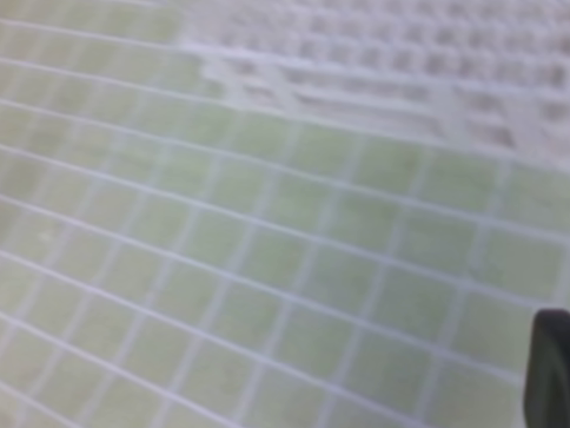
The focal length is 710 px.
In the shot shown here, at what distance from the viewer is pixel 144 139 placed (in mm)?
529

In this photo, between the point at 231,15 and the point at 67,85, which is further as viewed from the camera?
the point at 67,85

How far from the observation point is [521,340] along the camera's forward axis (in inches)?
14.24

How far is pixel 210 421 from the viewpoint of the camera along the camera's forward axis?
0.406 meters

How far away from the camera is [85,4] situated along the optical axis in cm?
63.1

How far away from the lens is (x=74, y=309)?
480 mm

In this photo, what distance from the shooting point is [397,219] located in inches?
16.50

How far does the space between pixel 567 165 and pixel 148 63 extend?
326 mm

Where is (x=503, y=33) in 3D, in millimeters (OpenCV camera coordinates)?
(113, -93, 370)

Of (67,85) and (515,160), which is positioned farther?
(67,85)

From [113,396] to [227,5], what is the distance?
256mm

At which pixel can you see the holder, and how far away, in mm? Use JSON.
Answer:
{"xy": [436, 41], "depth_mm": 386}

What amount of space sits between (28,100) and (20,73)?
0.119ft

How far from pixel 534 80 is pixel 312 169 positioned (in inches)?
6.15

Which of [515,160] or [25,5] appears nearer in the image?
[515,160]

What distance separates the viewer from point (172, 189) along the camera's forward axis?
496 mm

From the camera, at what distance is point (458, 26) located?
1.264 feet

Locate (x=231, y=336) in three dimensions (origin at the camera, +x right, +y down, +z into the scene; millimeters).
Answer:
(-32, 73, 426)
